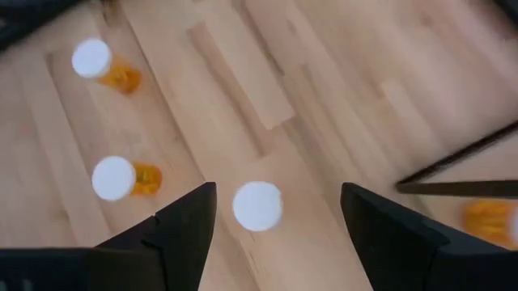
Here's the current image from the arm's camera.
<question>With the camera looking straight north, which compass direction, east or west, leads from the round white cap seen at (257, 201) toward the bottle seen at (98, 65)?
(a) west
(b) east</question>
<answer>(a) west</answer>
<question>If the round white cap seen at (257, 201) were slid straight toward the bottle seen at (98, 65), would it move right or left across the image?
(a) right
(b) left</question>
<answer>(b) left</answer>
